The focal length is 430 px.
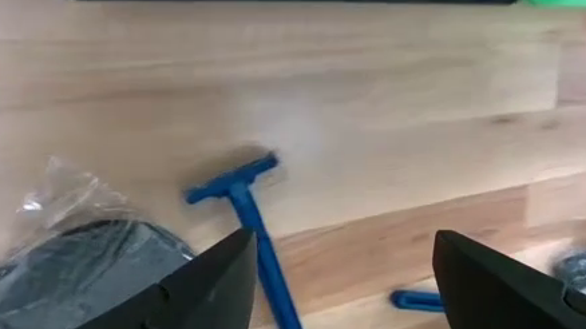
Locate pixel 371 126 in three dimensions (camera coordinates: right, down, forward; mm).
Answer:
(38, -18, 208)

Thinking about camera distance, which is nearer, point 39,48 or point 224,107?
point 39,48

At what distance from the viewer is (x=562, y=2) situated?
0.526 feet

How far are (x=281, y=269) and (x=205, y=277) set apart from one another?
0.128m

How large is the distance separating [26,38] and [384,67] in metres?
0.145

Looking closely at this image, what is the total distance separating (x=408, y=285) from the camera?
0.778 ft

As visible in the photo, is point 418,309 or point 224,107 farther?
point 418,309

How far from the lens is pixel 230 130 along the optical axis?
183 millimetres

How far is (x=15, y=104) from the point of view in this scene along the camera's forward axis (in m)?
0.152

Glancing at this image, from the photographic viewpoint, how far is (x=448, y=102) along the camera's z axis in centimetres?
22.4

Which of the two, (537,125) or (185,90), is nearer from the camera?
(185,90)

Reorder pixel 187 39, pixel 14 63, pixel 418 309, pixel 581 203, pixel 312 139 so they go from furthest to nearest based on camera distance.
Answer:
pixel 581 203 > pixel 418 309 > pixel 312 139 > pixel 187 39 > pixel 14 63

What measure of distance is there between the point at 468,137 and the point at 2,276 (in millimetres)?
221

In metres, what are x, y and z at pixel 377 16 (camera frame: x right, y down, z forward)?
(0.039, -0.067, 0.199)

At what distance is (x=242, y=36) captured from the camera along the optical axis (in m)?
0.177

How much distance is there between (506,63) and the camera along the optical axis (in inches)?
9.19

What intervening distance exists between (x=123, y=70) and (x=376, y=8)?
4.43 inches

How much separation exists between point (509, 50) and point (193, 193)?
18.3 cm

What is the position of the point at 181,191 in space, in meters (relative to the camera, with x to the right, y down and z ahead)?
(-0.046, 0.011, 0.179)

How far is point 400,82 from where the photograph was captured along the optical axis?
0.210 m

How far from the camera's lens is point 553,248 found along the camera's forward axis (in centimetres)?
28.0

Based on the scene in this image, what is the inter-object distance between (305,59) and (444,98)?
80 mm

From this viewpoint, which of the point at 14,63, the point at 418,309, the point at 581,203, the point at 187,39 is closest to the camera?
the point at 14,63
